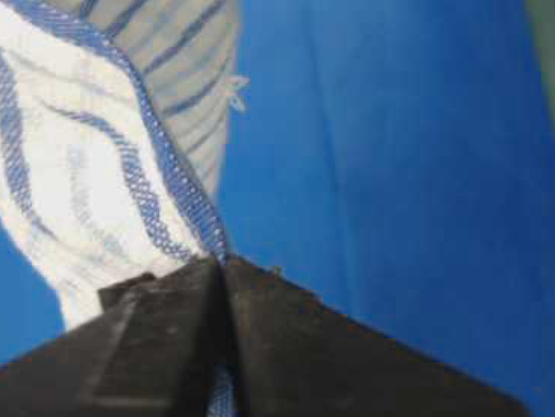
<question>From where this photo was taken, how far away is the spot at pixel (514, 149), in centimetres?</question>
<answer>60.2 centimetres.</answer>
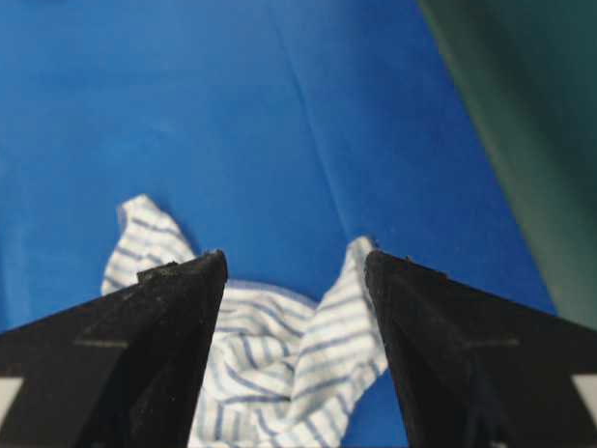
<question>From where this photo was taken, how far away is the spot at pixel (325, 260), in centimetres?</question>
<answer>50.8 centimetres.</answer>
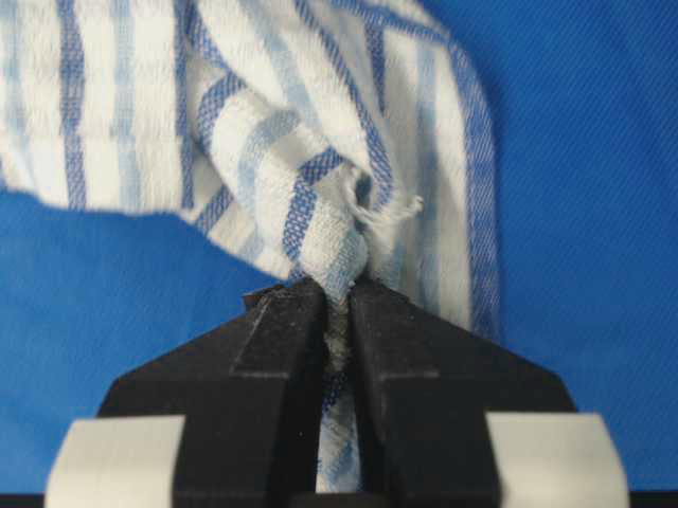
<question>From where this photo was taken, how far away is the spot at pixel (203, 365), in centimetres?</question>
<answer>9.0 centimetres.</answer>
